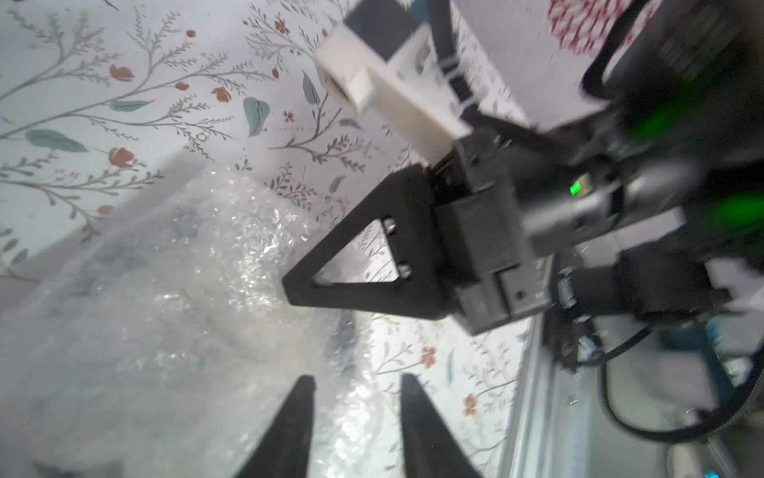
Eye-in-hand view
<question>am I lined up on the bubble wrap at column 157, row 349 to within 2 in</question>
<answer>No</answer>
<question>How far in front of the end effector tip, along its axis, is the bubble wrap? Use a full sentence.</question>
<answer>Projected onto the approach axis, the distance from the fingertips to the bubble wrap comes to 1.3 in.</answer>
